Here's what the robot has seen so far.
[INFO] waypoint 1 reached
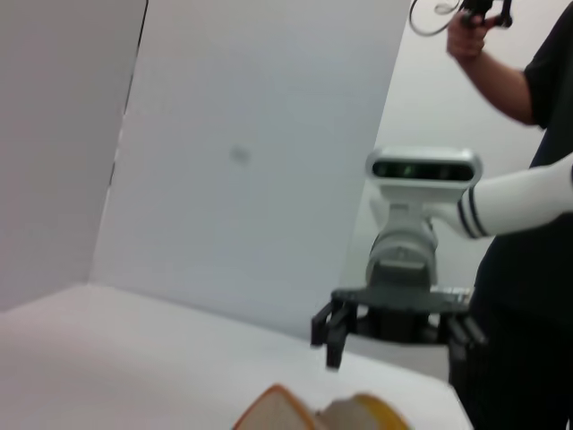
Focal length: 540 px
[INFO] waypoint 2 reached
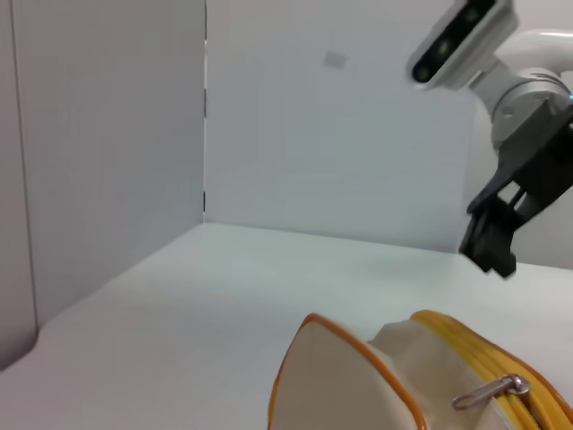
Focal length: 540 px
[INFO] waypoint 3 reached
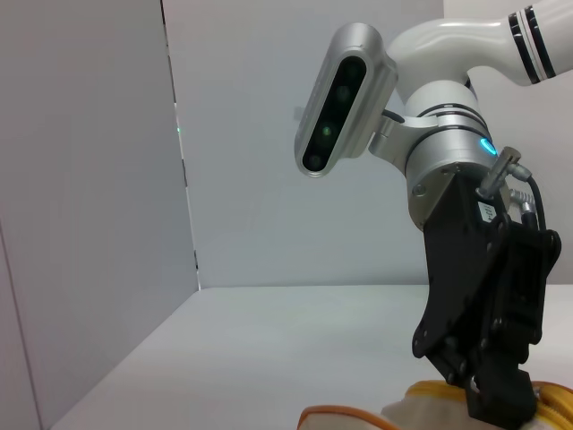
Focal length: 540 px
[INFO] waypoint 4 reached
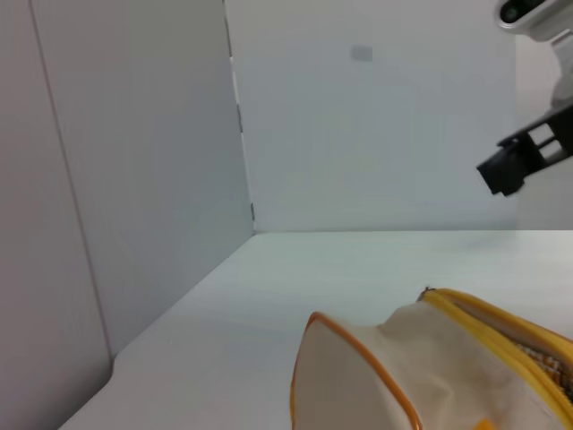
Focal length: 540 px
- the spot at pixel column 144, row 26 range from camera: 59.9 cm
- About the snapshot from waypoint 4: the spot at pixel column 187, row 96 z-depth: 68.1 cm
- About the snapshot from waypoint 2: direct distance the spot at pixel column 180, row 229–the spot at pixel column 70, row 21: 34.8 cm
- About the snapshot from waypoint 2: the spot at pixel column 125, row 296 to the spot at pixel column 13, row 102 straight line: 23.3 cm
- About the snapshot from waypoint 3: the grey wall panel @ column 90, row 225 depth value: 58.8 cm
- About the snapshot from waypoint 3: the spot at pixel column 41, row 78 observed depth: 52.4 cm
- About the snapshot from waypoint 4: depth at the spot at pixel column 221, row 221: 75.9 cm
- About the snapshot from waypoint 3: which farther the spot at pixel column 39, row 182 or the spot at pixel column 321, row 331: The spot at pixel column 321, row 331
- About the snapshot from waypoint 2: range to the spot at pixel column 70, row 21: 51.0 cm
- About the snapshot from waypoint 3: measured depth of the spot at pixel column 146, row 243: 70.9 cm
